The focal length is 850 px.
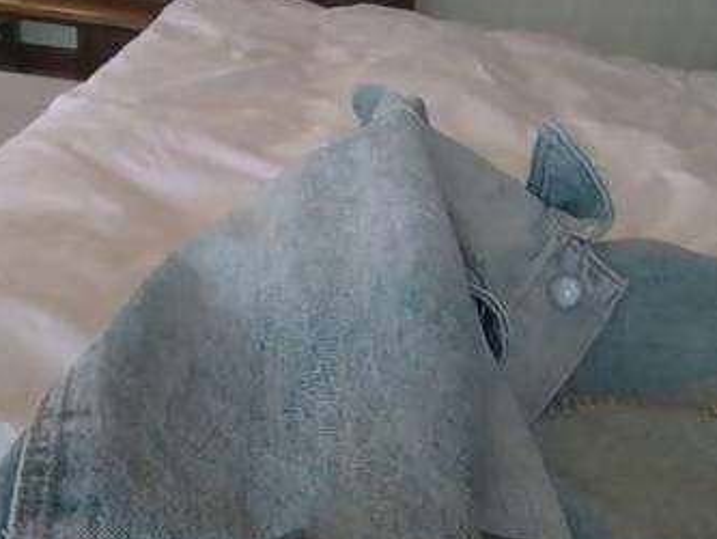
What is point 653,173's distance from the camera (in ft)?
2.580

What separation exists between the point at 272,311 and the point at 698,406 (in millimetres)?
254

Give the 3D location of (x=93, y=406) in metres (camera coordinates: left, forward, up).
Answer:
(0.079, 0.249, -0.041)

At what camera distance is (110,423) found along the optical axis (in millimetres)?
245

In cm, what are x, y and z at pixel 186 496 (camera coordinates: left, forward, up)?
(4.8, 23.2, -6.4)

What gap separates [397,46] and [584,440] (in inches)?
37.76

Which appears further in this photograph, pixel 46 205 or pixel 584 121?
pixel 584 121

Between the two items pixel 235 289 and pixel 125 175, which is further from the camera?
pixel 125 175

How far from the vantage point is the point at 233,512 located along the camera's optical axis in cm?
23.1

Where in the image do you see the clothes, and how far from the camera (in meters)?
[336,335], 0.279 meters

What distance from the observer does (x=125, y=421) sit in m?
0.248

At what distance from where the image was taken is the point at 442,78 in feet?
3.481

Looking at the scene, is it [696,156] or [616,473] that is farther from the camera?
[696,156]

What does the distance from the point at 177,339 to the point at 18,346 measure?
0.341ft

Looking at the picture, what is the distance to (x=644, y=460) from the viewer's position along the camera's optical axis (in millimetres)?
381

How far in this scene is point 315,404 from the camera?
26.1cm

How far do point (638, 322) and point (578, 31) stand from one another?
335.7cm

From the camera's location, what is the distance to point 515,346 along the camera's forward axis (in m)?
0.405
